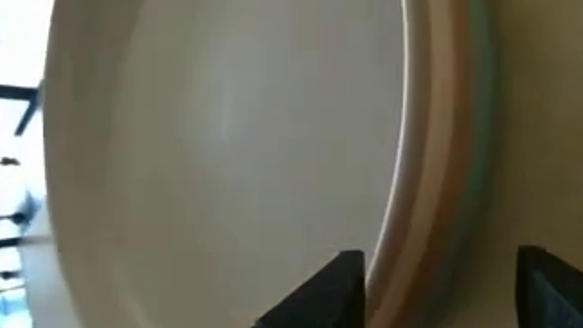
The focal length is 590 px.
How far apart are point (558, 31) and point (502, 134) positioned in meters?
0.027

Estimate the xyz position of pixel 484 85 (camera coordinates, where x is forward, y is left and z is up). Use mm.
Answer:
(135, -47, 19)

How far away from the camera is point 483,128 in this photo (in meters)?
0.136

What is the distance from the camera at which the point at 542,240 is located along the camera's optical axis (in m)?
0.127

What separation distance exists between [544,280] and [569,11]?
0.227 feet

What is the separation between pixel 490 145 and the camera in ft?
0.453

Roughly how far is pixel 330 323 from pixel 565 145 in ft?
0.258

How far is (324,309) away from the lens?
0.078 metres

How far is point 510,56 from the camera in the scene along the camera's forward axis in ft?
0.442

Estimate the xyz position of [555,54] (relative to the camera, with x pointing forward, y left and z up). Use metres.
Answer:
(0.125, -0.060, 0.025)

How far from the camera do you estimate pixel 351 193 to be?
0.167 m

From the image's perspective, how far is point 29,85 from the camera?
3405mm

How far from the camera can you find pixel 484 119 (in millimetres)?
136

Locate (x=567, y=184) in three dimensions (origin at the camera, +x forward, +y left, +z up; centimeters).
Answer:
(12.2, -6.1, -0.5)

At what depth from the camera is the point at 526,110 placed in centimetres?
13.1
